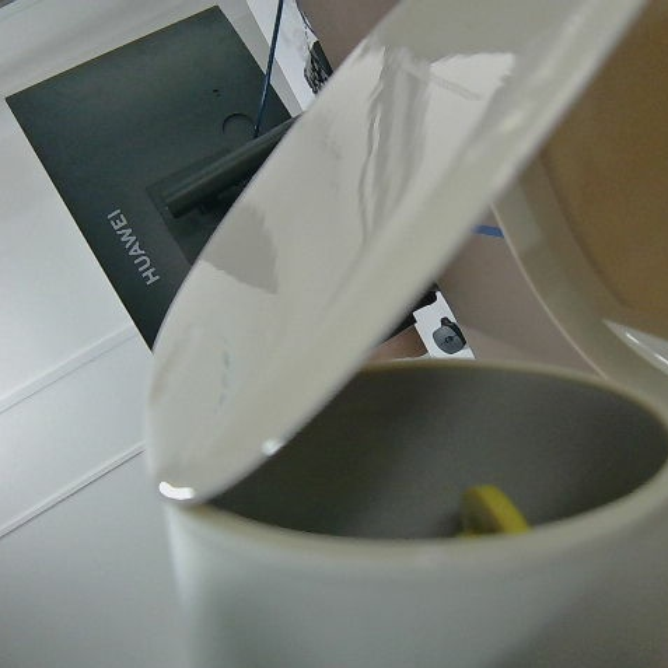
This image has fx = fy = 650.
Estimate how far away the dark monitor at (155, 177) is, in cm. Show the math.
Physical span ≈ 31.6 cm
Edges: (77, 223), (281, 104)
Span in the image = √((281 - 77)² + (223 - 104)²) = 236 px
Distance from the camera = focal length × physical span / span in the image = 650 × 31.6 / 236 = 87.0 cm
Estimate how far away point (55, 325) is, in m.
2.488
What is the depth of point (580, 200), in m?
0.189
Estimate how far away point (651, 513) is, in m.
0.084
